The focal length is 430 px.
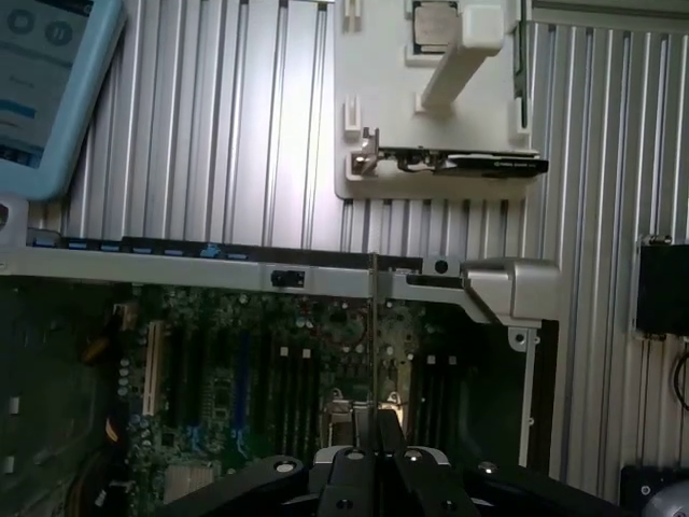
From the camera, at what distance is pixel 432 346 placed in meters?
0.410

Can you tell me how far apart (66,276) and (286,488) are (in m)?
0.219

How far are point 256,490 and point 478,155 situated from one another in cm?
32.2

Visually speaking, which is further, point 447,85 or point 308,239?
point 308,239

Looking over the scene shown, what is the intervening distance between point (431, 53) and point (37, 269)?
1.245 feet

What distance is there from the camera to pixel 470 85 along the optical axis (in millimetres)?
424

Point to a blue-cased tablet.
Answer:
(44, 85)

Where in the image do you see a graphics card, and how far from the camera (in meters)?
(474, 163), 0.350 meters

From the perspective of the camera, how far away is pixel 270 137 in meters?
0.425

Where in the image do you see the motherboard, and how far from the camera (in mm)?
[248,378], 402 mm

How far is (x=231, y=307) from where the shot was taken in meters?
0.404

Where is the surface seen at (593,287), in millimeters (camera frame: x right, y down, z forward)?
(260, 24, 437)

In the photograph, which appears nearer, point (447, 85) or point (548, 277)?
point (548, 277)

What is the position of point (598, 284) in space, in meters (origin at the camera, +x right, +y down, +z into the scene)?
(0.265, 0.022, 0.437)

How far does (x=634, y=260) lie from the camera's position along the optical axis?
0.438 m

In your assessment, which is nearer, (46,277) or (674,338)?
(46,277)

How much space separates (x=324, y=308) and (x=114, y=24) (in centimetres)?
33.2

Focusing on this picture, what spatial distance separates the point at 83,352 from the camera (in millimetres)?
331

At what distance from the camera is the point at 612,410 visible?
43.7cm

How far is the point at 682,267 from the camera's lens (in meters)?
0.377

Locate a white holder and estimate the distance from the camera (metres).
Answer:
(376, 108), 0.420 metres
